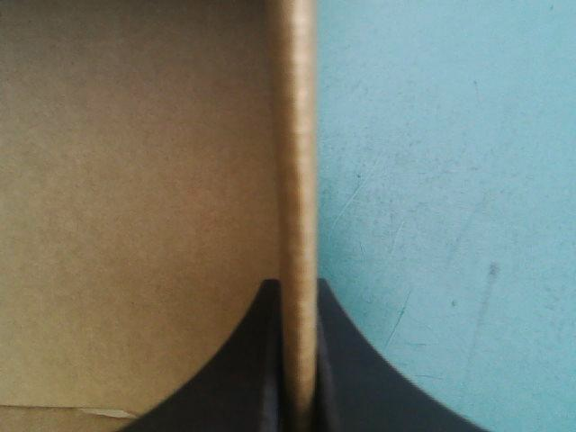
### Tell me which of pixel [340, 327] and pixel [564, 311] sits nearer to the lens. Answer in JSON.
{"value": "pixel [340, 327]"}

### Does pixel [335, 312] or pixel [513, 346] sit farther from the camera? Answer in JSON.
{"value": "pixel [513, 346]"}

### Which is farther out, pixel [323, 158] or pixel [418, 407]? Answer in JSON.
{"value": "pixel [323, 158]"}

